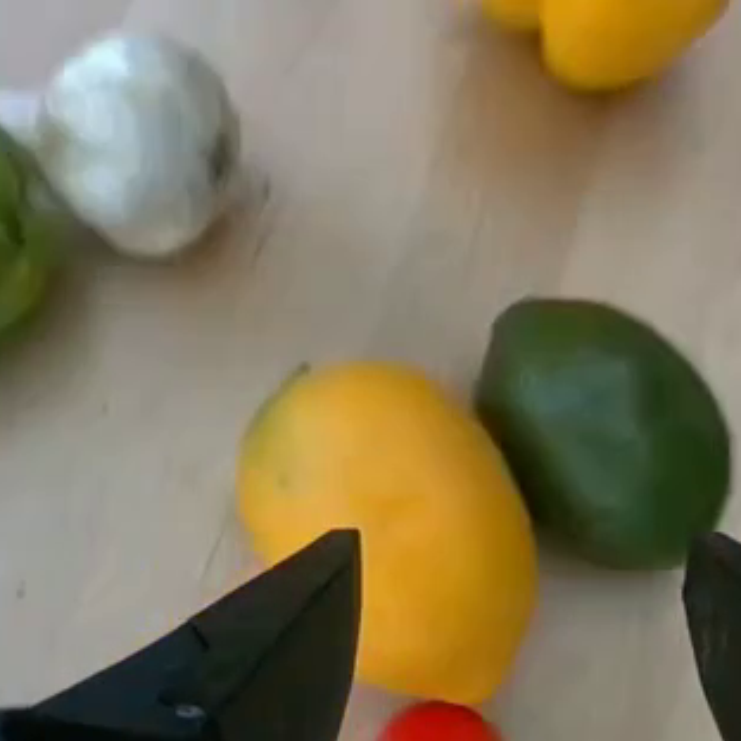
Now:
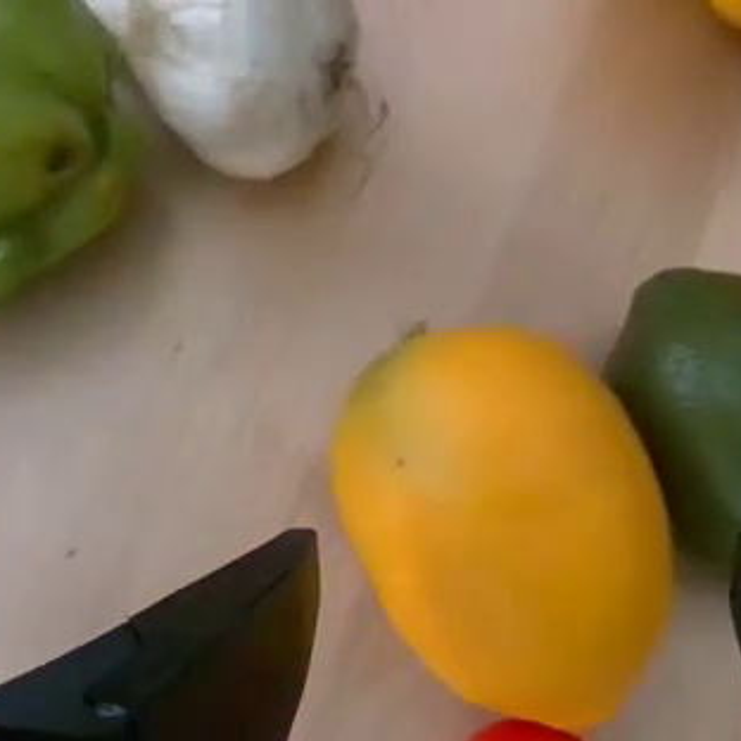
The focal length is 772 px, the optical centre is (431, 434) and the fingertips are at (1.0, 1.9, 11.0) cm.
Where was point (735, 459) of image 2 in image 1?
[584, 457]
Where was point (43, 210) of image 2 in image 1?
out of view
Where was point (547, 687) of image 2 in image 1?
[435, 668]
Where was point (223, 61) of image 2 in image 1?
[119, 165]
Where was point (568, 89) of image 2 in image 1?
[436, 157]
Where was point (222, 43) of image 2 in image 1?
[116, 151]
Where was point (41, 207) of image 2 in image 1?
out of view
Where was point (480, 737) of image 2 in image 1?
[395, 717]
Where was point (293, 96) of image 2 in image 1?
[183, 186]
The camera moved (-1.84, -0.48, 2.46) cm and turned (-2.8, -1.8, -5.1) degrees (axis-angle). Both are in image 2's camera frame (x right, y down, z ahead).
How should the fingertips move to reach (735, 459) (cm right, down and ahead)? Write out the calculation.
Same point in image 1: (584, 457)
Lens distortion: small
With the camera's turn undone = (584, 457) rotated by (2.8, 1.8, 5.1) degrees = (608, 434)
Disparity in x = 608 - 735 = -127 px
Pixels from centre = 608 - 431 = 177 px
Depth = (focal length * move right - pixels from centre * move ahead) / disparity = (772 * (-1.84) - 177 * 2.46) / (-127) = (-1420.48 - 435.42) / (-127) = -1855.9 / (-127) = 14.6 cm
Right of the camera = (x - centre x) * depth / focal length = (735 - 431) * 14.6 / 772 = 5.7 cm
Down from the camera = (y - centre y) * depth / focal length = (459 - 434) * 14.6 / 772 = 0.5 cm
Offset = (right, down, depth) - fingertips = (5.7, 0.5, 14.6) - (1.0, 1.9, 11.0) = (4.7, -1.4, 3.6) cm
Between the fingers? no
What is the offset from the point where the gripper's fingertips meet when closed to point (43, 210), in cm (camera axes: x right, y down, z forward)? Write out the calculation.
Same point in image 1: out of view, so can't triangulate
Estimated depth ≈ 12.8 cm
Right of the camera = (x - centre x) * depth / focal length = (43 - 431) * 12.8 / 772 = -6.4 cm
Down from the camera = (y - centre y) * depth / focal length = (210 - 434) * 12.8 / 772 = -3.7 cm
Offset = (right, down, depth) - fingertips = (-6.4, -3.7, 12.8) - (1.0, 1.9, 11.0) = (-7.4, -5.6, 1.8) cm
Between the fingers? no
